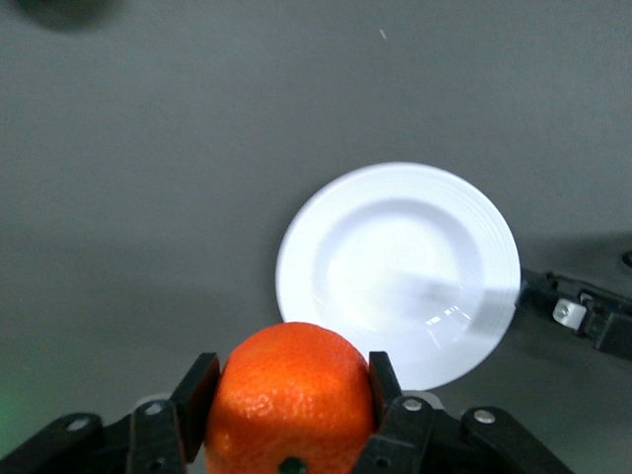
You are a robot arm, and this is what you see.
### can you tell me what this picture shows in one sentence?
a black gripper holds an orange near a round white plate on a plain grey surface, with part of another black device at the right edge.

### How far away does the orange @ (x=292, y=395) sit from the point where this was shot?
119 mm.

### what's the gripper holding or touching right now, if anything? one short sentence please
it's holding an orange between its fingers.

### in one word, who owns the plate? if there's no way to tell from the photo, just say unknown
unknown

